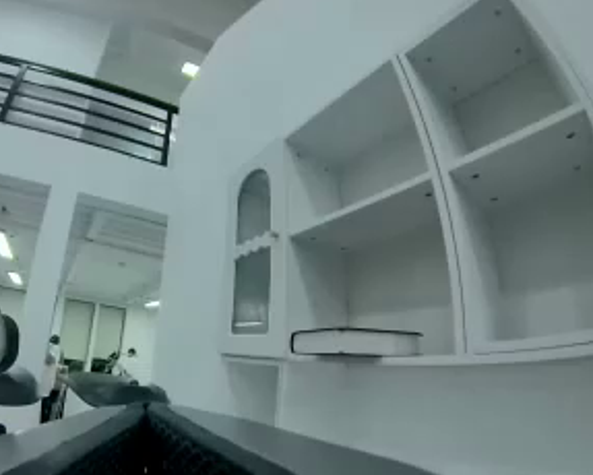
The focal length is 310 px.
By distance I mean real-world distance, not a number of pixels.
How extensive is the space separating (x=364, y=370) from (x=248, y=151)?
1.171 m

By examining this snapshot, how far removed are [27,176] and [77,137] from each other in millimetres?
722

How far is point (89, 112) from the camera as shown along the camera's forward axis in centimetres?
233.6

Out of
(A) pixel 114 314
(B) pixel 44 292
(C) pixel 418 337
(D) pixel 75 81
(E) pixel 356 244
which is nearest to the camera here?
(C) pixel 418 337

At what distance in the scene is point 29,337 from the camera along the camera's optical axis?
56.46 inches

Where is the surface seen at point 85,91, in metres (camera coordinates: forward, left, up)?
(2.393, 1.866, 1.482)

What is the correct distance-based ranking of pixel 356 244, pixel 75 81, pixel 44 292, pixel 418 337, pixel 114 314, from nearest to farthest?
1. pixel 418 337
2. pixel 356 244
3. pixel 44 292
4. pixel 75 81
5. pixel 114 314

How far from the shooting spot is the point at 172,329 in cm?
184.5

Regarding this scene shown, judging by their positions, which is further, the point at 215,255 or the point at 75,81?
the point at 75,81

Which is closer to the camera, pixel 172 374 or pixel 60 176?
pixel 172 374

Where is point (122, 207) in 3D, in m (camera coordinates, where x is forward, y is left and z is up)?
(2.225, 1.342, 0.262)

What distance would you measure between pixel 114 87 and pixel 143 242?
1712 millimetres

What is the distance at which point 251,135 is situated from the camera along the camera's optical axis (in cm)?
163.0

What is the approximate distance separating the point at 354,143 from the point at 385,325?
52.7 cm

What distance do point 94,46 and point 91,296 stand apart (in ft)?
14.129

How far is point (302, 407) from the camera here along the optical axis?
756 mm

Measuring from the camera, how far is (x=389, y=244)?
929 millimetres

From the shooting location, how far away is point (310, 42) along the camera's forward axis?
1.388m

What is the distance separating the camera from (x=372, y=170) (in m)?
1.012

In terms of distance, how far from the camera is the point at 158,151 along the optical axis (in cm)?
274.7

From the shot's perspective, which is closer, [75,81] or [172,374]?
[172,374]

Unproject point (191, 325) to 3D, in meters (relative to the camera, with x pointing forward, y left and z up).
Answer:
(1.674, 0.567, -0.503)

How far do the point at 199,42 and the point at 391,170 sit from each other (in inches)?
130.55
